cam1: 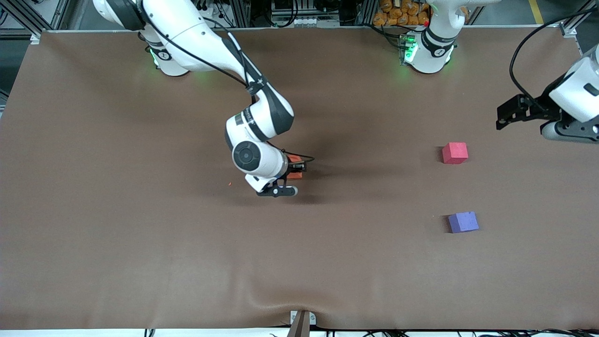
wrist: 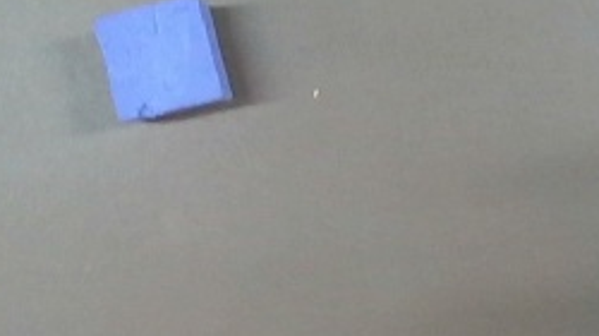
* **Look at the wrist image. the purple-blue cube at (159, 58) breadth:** 6.6 cm
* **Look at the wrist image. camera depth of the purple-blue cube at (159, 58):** 52.0 cm
